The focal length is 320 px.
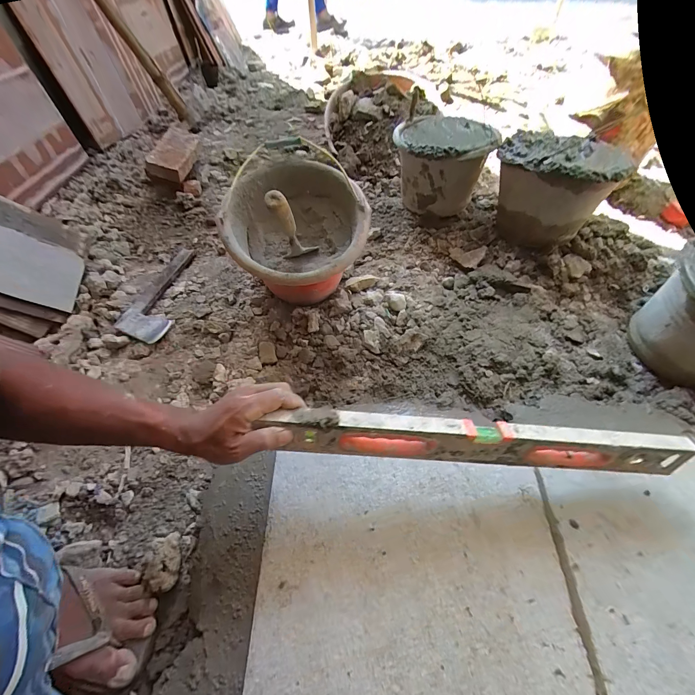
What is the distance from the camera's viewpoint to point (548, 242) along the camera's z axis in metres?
0.811

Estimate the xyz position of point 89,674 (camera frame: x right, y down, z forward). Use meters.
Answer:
(-0.309, 0.391, 0.383)

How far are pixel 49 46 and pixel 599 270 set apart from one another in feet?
5.235

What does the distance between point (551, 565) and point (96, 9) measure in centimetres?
190.5

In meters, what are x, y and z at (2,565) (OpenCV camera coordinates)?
(-0.192, 0.122, 0.178)

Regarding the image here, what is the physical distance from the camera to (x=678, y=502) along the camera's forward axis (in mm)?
469

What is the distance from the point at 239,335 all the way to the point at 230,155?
0.779 metres

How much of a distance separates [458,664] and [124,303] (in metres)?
0.869

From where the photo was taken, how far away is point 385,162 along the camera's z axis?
111.6 centimetres

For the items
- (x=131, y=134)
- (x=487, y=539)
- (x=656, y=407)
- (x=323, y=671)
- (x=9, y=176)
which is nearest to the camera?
(x=323, y=671)

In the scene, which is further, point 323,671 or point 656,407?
point 656,407

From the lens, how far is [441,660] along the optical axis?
370 millimetres

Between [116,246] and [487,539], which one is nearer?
[487,539]

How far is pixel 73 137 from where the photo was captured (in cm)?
96.9

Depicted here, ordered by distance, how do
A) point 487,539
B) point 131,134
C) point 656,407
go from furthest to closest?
point 131,134
point 656,407
point 487,539

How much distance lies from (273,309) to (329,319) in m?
0.133

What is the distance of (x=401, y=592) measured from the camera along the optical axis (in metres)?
0.405

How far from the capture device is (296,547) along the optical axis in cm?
42.9

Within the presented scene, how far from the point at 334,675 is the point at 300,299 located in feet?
2.047

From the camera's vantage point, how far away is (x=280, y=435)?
0.371 metres

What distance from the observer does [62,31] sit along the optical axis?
0.974 metres

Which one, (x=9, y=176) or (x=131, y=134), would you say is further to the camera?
(x=131, y=134)

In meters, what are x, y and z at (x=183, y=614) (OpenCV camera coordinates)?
(-0.220, 0.356, 0.428)
